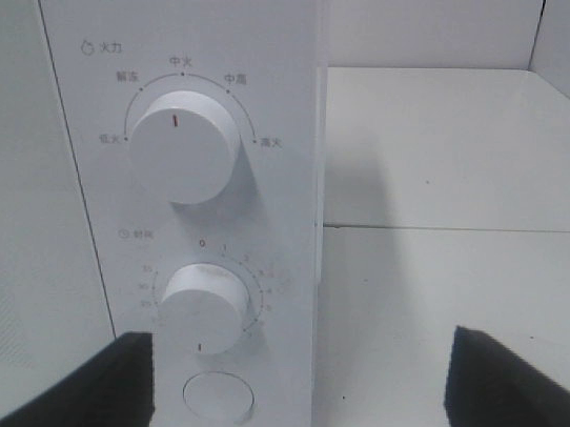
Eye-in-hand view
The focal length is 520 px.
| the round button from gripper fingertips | 15.9 centimeters |
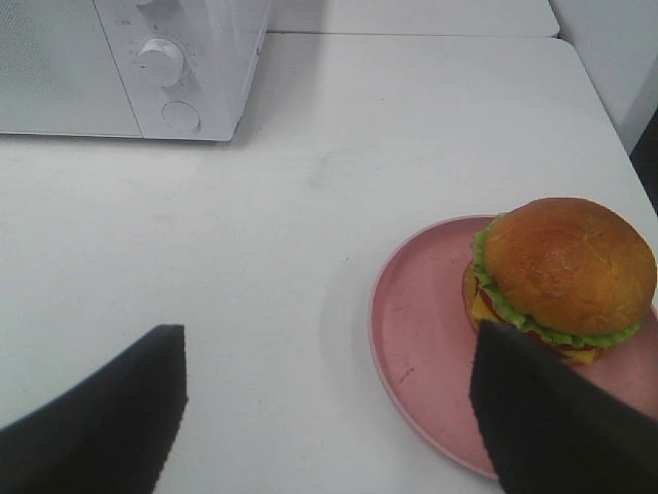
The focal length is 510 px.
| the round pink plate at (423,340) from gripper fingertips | 28.1 centimeters |
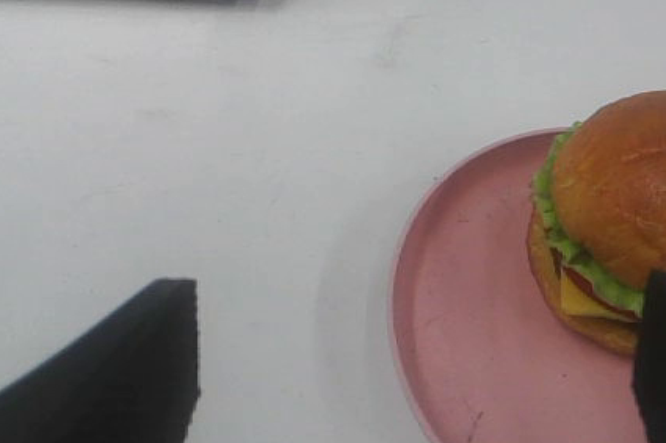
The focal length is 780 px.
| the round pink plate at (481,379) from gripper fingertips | 25.8 centimeters |
